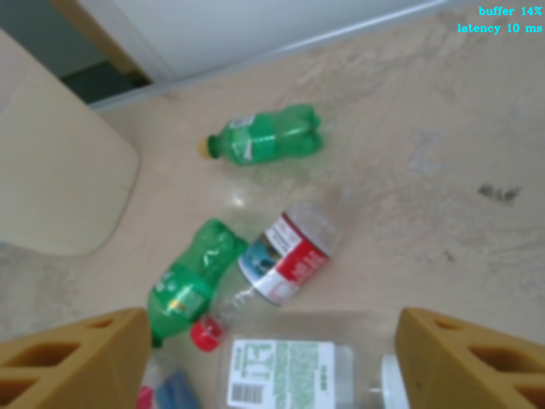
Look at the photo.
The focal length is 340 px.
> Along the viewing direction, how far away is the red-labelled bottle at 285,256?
11.5 inches
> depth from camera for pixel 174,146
21.3 inches
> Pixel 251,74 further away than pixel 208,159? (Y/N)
Y
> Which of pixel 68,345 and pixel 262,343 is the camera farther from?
pixel 262,343
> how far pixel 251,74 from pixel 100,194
11.6 inches
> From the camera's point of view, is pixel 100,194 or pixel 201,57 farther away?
pixel 201,57
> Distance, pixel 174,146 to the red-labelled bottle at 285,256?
13.0 inches
